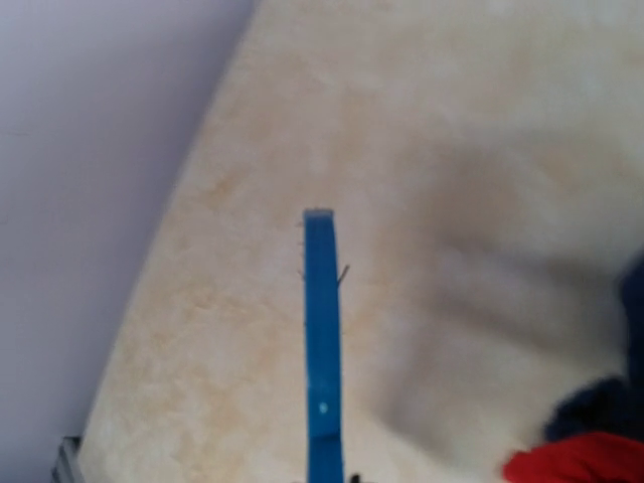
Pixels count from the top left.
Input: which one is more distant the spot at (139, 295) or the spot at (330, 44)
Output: spot at (139, 295)
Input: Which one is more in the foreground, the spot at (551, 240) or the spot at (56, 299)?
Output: spot at (551, 240)
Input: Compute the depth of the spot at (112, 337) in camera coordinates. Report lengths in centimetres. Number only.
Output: 50.0
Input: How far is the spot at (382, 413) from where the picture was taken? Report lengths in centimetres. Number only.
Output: 21.6
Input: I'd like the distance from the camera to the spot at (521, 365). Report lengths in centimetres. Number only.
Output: 17.7
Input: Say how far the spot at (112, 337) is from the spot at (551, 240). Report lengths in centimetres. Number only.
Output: 44.7
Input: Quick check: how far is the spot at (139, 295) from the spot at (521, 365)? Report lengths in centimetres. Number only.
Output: 36.5
